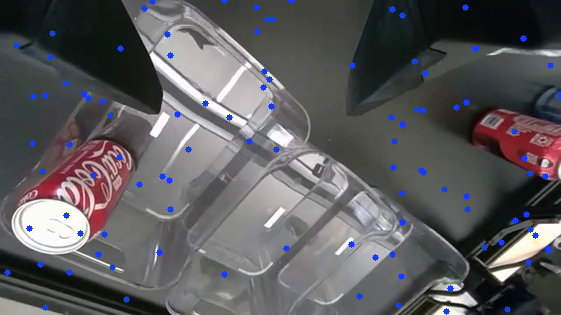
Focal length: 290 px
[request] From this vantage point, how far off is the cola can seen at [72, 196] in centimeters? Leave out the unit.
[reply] 22.9
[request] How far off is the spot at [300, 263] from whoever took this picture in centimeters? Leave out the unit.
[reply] 48.1
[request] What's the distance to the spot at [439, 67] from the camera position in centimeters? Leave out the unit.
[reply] 6.5
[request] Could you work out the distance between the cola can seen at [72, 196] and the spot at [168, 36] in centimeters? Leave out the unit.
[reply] 18.6
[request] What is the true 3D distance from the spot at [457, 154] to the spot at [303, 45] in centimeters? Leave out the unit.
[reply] 31.2
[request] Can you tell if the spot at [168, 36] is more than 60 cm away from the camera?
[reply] No
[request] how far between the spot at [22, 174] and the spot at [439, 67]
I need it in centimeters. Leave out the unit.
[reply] 43.7
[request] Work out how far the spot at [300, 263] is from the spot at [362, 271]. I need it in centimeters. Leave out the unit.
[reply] 13.0
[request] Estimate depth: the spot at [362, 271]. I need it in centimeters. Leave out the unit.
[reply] 52.4
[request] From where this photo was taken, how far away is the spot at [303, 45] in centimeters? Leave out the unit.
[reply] 33.8
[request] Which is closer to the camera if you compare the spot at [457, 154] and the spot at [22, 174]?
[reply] spot at [22, 174]
